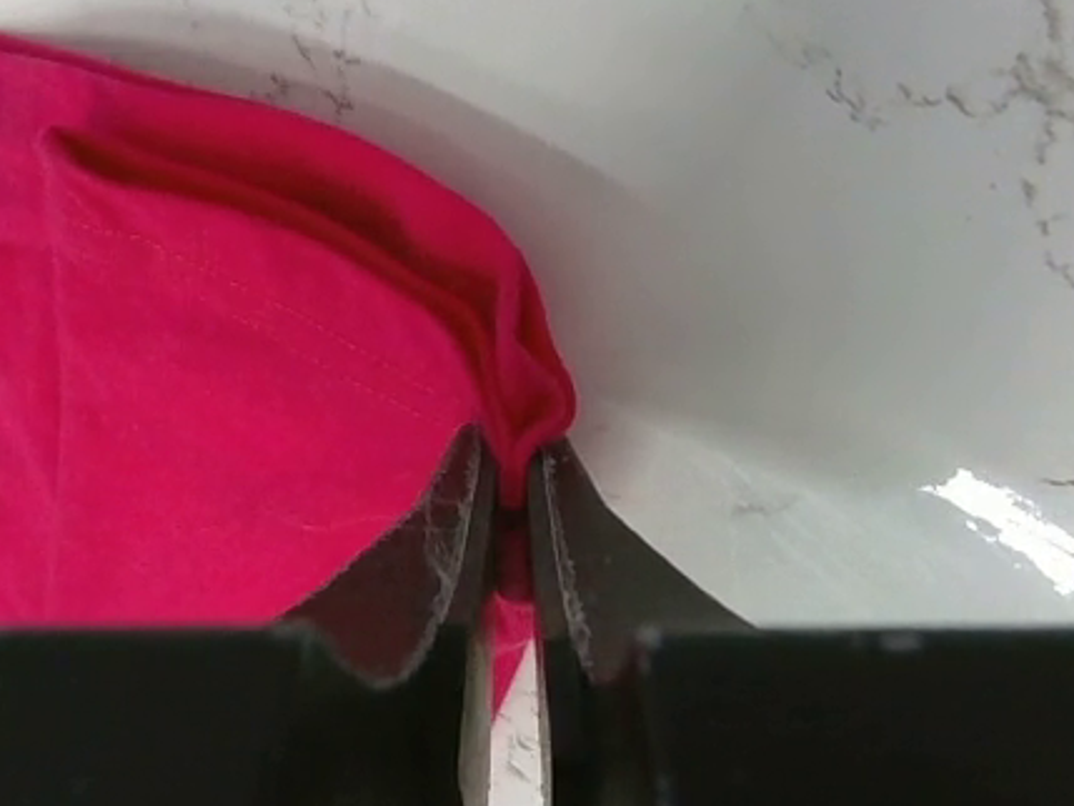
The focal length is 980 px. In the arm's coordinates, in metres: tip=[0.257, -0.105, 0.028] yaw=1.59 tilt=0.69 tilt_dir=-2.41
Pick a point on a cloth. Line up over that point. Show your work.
Cloth: at (106, 346)
Spot straight below the gripper: (563, 404)
Gap right in the picture ≈ -0.096 m
Gap up in the picture ≈ -0.003 m
Picture right, in the arm's axes = (cos(yaw), sin(yaw)) = (cos(1.59), sin(1.59)) = (-0.019, 1.000)
Picture up, in the arm's axes = (-sin(yaw), cos(yaw)) = (-1.000, -0.019)
Move = gap right × picture right + gap up × picture up = -0.096 × (-0.019, 1.000) + (-0.003) × (-1.000, -0.019) = (0.005, -0.096) m
New position = tip + move = (0.257, -0.105) + (0.005, -0.096) = (0.262, -0.201) m
Length of the move = √(0.005² + (-0.096)²) = 0.096 m
Lined up before moving (within 0.02 m)? 0.096 ≥ 0.02, so no
